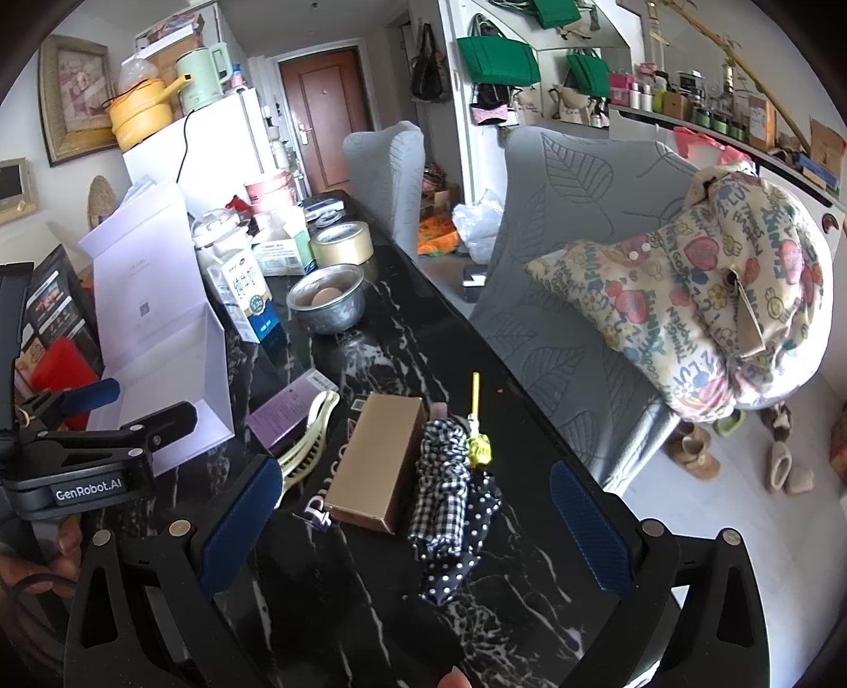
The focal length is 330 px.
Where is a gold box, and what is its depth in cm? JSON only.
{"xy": [376, 465], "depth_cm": 21.3}
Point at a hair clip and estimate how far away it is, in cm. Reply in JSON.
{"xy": [306, 445], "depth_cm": 25.3}
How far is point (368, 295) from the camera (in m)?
0.440
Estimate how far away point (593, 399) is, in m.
0.368
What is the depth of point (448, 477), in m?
0.195
